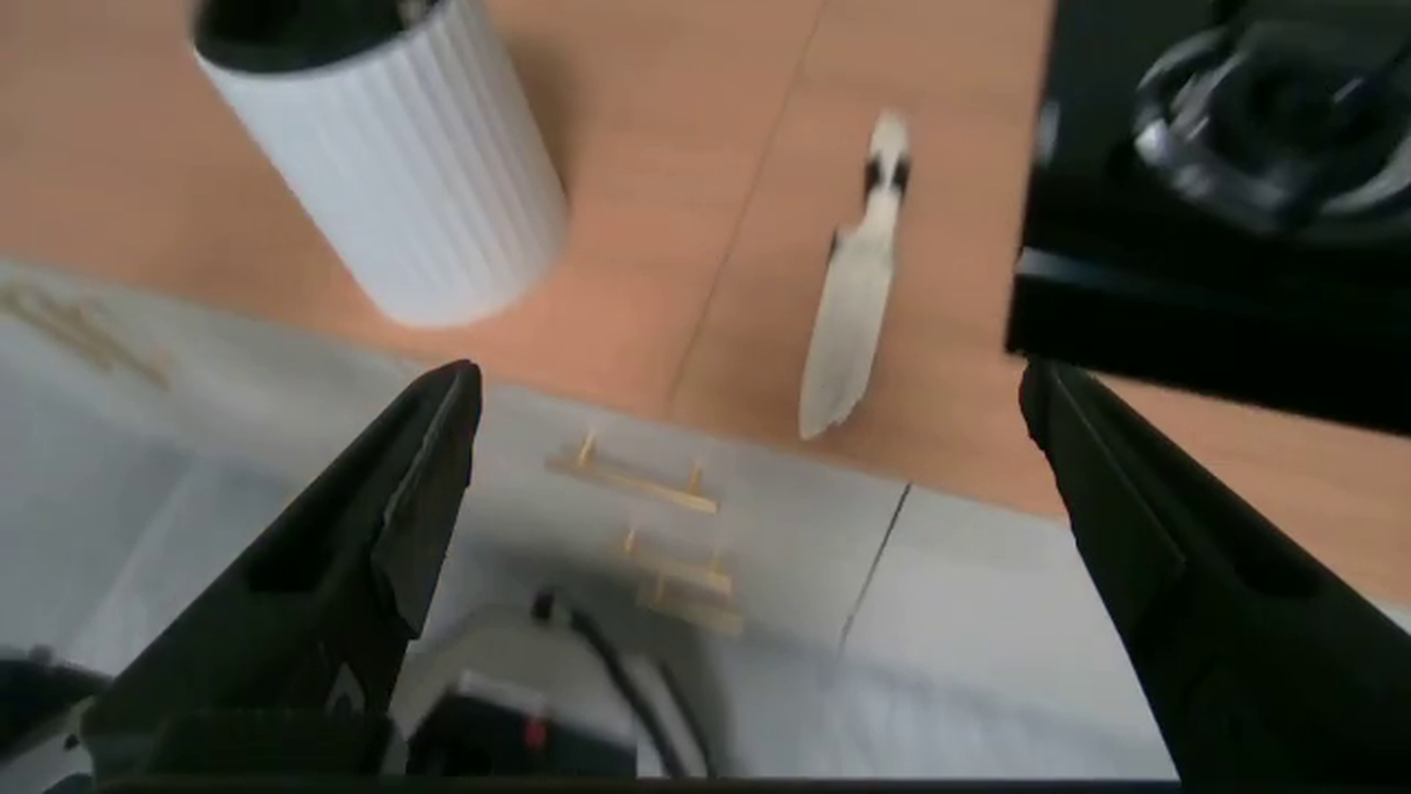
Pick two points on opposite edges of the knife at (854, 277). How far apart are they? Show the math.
Physical size ≈ 4.1 cm
Edges: (828, 271), (892, 286)
Size in pixels = √((892 - 828)² + (286 - 271)²) = 66 px
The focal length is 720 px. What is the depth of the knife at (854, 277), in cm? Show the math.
Distance = focal length · physical size / size in pixels = 720 · 4.1 / 66 = 44.7 cm
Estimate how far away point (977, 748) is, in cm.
102.9
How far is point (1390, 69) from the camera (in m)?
0.460
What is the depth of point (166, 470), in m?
1.326
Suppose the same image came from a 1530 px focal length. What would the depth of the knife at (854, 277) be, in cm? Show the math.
Distance = focal length · physical size / size in pixels = 1530 · 4.1 / 66 = 95.0 cm
